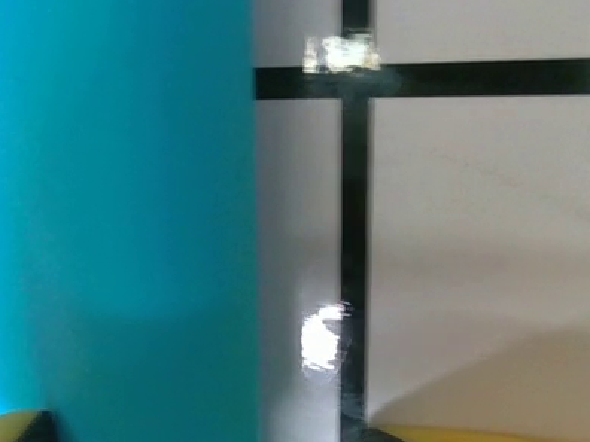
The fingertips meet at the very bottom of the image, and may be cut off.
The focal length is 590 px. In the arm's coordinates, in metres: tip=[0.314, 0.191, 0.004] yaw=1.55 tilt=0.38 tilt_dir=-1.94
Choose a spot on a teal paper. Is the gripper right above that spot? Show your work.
Teal paper: pixel (11, 36)
Spot straight below the gripper: (221, 437)
Error right in the image ≈ -0.024 m
Error up in the image ≈ 0.062 m
Image right, in the arm's axes = (cos(yaw), sin(yaw)) = (cos(1.55), sin(1.55)) = (0.021, 1.000)
Image up, in the arm's axes = (-sin(yaw), cos(yaw)) = (-1.000, 0.021)
Move = error right * image right + error up * image up = -0.024 * (0.021, 1.000) + 0.062 * (-1.000, 0.021) = (-0.063, -0.023) m
New position = tip + move = (0.314, 0.191) + (-0.063, -0.023) = (0.251, 0.168) m
Distance to move = sqrt((-0.063)^2 + (-0.023)^2) = 0.067 m
Lined up (within 0.02 m)? 0.067 >= 0.02, so no
